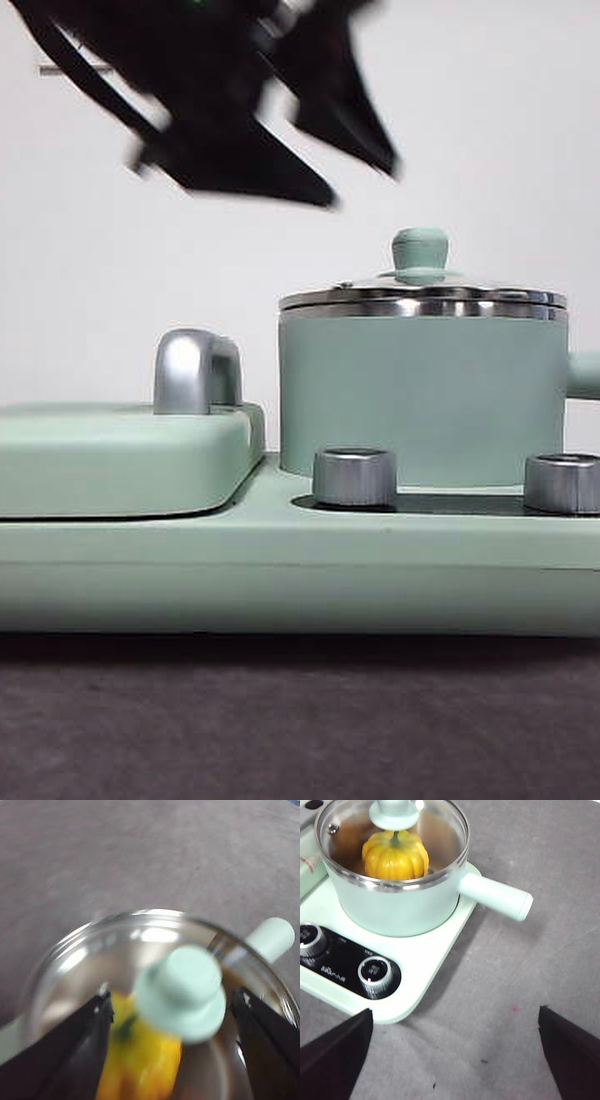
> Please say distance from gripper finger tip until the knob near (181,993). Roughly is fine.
The knob near (181,993) is 0.05m away.
